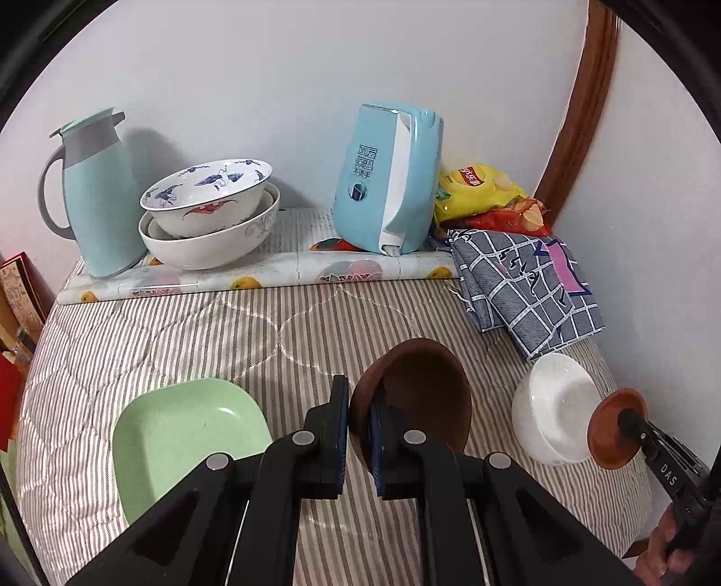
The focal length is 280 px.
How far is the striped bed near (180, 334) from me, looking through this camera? approx. 26.3 cm
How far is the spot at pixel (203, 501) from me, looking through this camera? approx. 4.7 cm
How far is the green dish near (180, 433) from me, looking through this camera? approx. 18.6 cm
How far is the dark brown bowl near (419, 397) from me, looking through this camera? approx. 12.6 cm
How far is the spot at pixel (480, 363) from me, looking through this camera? approx. 29.6 cm
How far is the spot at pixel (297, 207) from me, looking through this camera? approx. 45.6 cm
